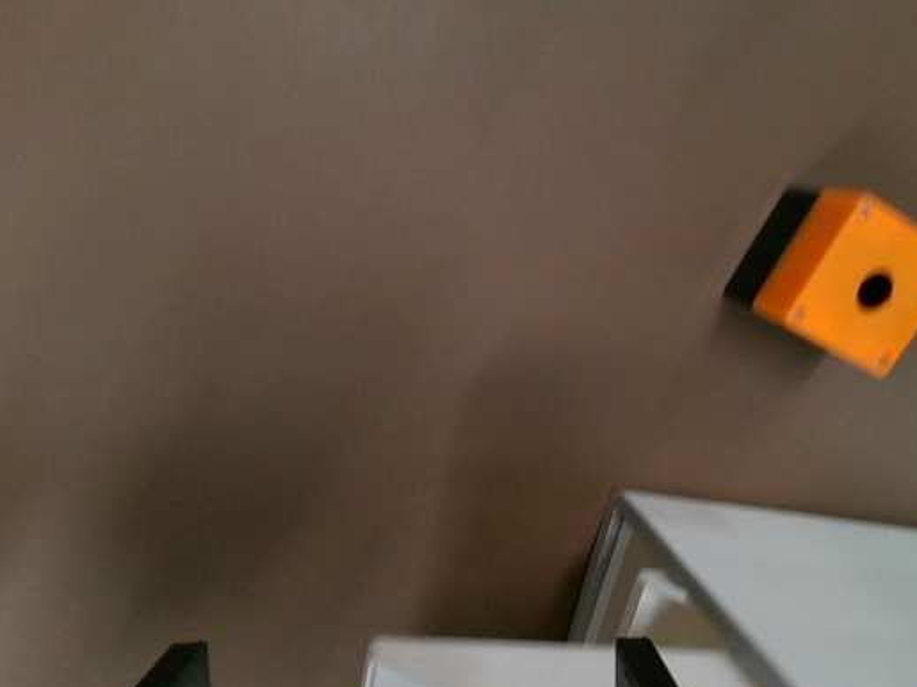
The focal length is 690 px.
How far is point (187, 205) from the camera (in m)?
0.349
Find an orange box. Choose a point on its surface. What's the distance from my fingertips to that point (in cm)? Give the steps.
Where the fingertips would meet: at (412, 650), depth ≈ 16.4 cm
Orange box: at (855, 276), depth ≈ 35.7 cm
Forward = object depth − fingertip depth = 35.7 − 16.4 = 19.3 cm
Right of the fingertips ≈ 21.8 cm
Down from the fingertips ≈ -12.4 cm
Total distance = √(forward² + right² + down²) = √(19.3² + 21.8² + (-12.4)²) = 31.6 cm
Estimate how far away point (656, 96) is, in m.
0.367
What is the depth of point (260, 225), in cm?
35.9
